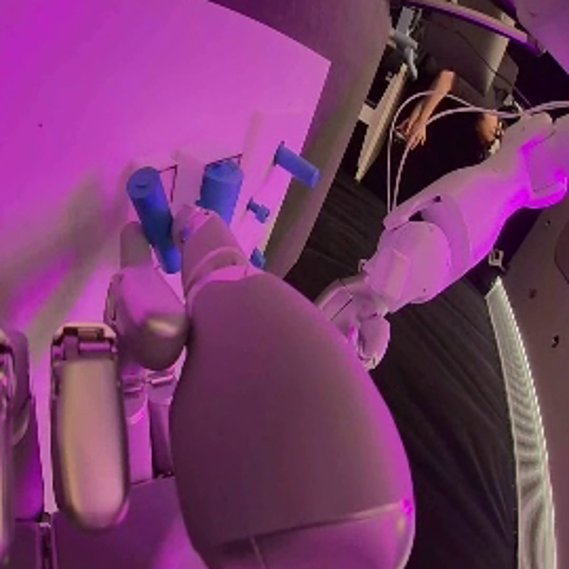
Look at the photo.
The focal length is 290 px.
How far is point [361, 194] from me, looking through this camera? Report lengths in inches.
I'd estimate 93.2 in.

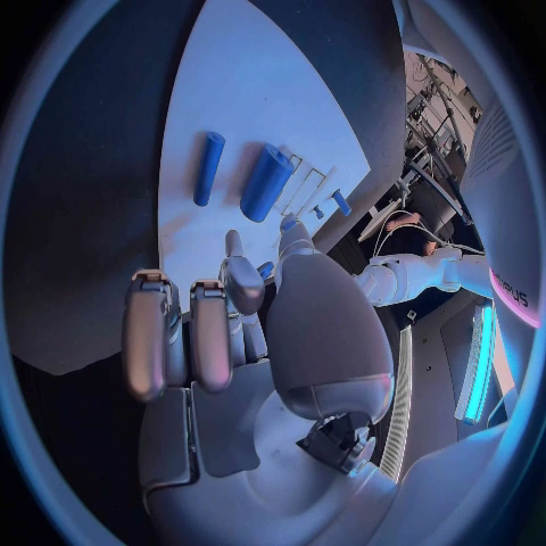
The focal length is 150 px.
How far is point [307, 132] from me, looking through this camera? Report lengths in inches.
I'd estimate 5.4 in.

